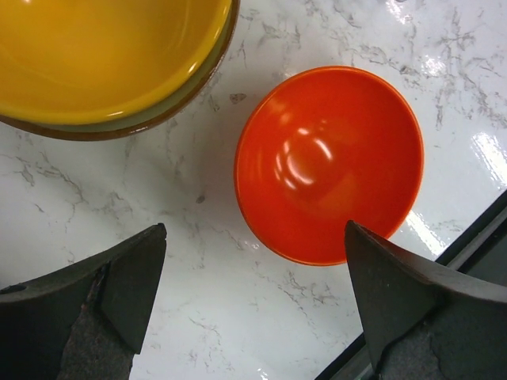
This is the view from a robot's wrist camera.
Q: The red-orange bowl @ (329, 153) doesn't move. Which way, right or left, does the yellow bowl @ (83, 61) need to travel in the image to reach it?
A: Right
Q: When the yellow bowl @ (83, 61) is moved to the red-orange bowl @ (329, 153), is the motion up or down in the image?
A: Down
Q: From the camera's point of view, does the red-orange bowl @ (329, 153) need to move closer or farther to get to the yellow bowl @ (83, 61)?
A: Closer
